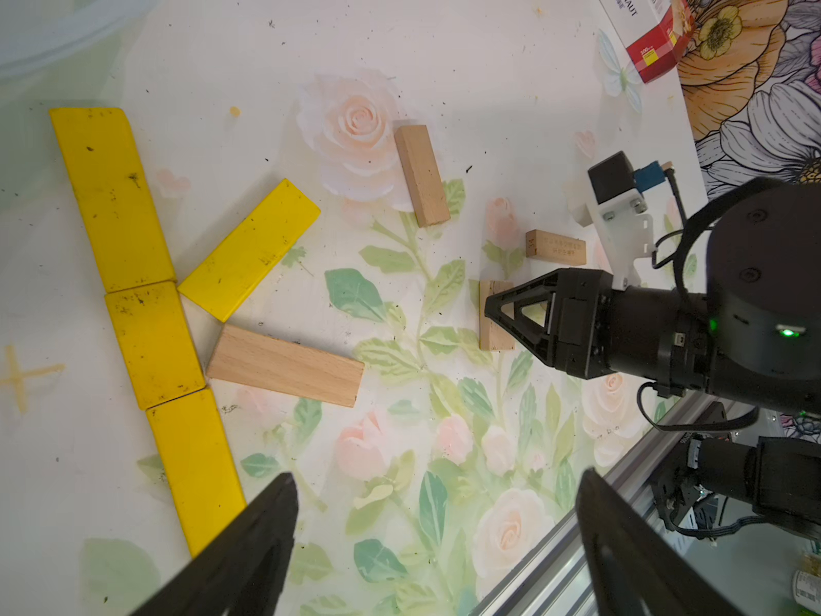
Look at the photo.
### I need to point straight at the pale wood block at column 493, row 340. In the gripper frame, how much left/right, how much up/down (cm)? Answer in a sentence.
It's 4.7 cm to the right and 8.2 cm down in the gripper's frame.

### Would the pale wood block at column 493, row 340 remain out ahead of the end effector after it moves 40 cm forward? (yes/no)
no

